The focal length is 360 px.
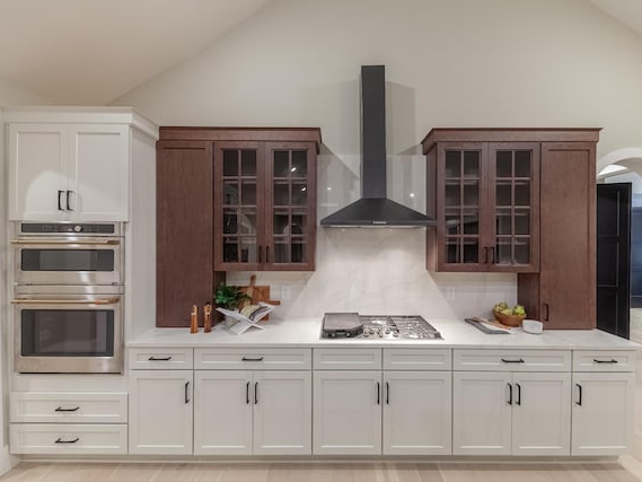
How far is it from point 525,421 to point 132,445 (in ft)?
9.00

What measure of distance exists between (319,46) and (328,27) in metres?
0.19

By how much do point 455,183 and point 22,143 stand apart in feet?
10.3

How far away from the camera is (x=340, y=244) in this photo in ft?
10.6

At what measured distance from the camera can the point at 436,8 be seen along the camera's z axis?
10.5 ft

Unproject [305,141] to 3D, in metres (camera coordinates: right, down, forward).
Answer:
(-0.12, -0.78, 2.86)

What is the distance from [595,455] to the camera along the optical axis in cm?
248

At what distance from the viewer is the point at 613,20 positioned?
10.3 ft

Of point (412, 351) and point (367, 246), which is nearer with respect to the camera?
point (412, 351)

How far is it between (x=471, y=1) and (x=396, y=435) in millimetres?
3645

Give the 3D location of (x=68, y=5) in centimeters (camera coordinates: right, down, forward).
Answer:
(-160, -149, 233)

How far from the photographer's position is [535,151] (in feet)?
9.19

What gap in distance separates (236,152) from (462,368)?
2.33 metres

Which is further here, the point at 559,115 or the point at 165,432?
the point at 559,115

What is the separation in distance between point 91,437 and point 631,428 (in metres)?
3.74

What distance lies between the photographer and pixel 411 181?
3.18 m

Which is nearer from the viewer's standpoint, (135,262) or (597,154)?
(135,262)

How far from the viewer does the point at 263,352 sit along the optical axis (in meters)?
2.55

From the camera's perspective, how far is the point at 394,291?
3.24 meters

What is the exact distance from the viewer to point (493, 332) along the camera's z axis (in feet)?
8.94

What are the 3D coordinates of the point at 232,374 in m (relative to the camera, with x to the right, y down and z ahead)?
(-0.61, 0.93, 2.55)
